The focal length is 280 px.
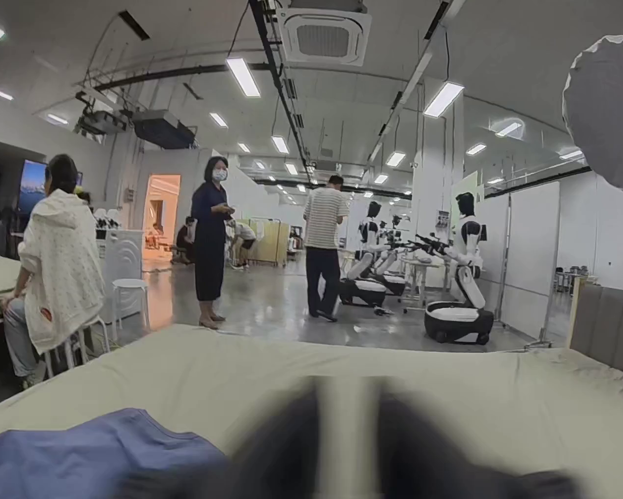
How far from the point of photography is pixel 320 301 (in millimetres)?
3306

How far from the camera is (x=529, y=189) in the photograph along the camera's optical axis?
2.621 meters

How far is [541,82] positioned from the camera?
408.5 centimetres

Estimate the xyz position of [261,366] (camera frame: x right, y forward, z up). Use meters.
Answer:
(-0.170, 0.856, -0.377)

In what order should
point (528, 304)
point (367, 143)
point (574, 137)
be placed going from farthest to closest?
point (367, 143) > point (528, 304) > point (574, 137)

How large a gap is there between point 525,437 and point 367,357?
0.648 m

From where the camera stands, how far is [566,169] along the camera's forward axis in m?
6.360

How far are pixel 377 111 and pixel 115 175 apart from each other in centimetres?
749.1

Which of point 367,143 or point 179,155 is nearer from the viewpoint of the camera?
point 179,155

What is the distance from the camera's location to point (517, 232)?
2.866m

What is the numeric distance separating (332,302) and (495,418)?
9.066ft

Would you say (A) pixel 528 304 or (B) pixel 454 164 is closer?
(A) pixel 528 304

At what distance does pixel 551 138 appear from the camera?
6012 mm

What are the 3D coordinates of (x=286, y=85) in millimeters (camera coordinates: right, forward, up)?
(-813, 7062, 4617)

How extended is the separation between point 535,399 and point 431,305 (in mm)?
2326

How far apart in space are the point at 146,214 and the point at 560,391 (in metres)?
8.776

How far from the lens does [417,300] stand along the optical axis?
4.660 meters

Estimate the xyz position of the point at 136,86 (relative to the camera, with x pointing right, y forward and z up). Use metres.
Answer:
(-4.871, 5.882, 4.362)

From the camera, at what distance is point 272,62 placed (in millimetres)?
3864

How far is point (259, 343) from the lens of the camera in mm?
1066

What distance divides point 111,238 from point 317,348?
7.043 feet

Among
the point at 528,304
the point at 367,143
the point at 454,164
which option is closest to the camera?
the point at 528,304
